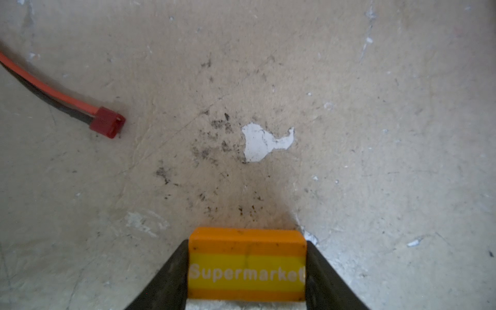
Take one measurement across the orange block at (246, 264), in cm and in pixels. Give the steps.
Actual size: about 5.3 cm
Edge pixels: (189, 263), (304, 266)
Size in the image = sqrt((304 - 189)^2 + (266 - 263)^2) = 115 px
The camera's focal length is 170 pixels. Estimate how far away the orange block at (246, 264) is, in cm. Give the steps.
Distance = focal length * actual size / size in the image = 170 * 5.3 / 115 = 7.8 cm
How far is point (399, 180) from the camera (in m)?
0.10
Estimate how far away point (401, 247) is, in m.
0.10
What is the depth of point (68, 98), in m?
0.10
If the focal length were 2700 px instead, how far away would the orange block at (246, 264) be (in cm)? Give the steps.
Distance = focal length * actual size / size in the image = 2700 * 5.3 / 115 = 124.4 cm
